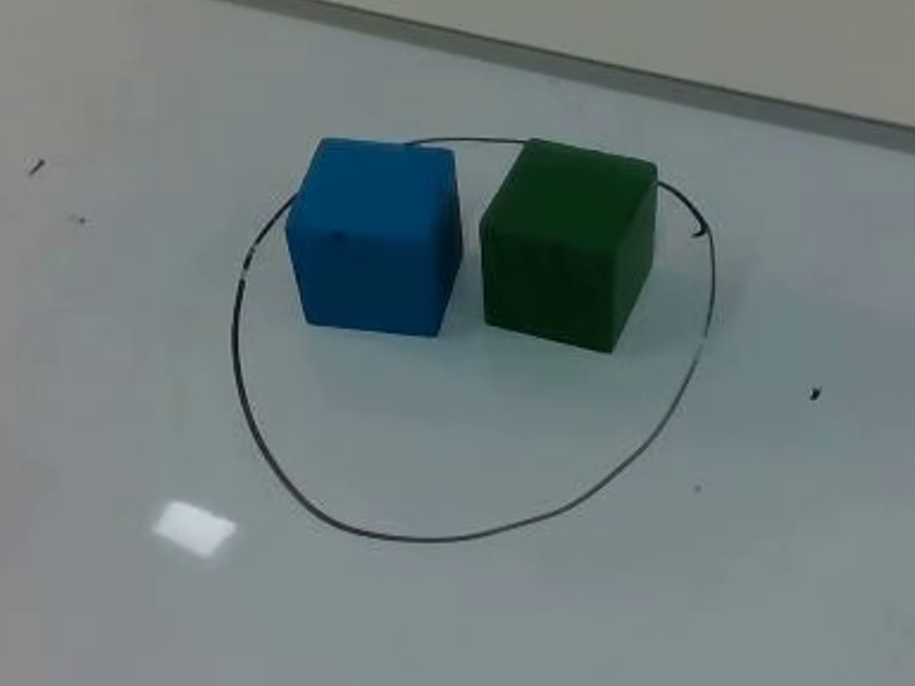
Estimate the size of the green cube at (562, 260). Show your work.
Real size: about 6.7 cm
Opposite edges: (547, 338), (584, 151)
Size in the image = sqrt((584 - 547)^2 + (338 - 151)^2) = 191 px
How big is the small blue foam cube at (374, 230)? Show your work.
Real size: about 6.6 cm
Opposite edges: (365, 329), (383, 144)
Size in the image = sqrt((383 - 365)^2 + (329 - 144)^2) = 186 px
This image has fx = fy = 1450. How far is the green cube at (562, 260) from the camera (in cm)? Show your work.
Depth = focal length * real size / size in the image = 1450 * 6.7 / 191 = 50.9 cm
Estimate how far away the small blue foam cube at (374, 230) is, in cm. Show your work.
Depth = focal length * real size / size in the image = 1450 * 6.6 / 186 = 51.5 cm
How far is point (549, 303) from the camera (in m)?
0.506
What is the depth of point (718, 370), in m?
0.509
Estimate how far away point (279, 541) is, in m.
0.468
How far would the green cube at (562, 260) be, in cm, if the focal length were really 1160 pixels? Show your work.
Depth = focal length * real size / size in the image = 1160 * 6.7 / 191 = 40.7 cm
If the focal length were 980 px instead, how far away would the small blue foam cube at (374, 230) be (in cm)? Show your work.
Depth = focal length * real size / size in the image = 980 * 6.6 / 186 = 34.8 cm
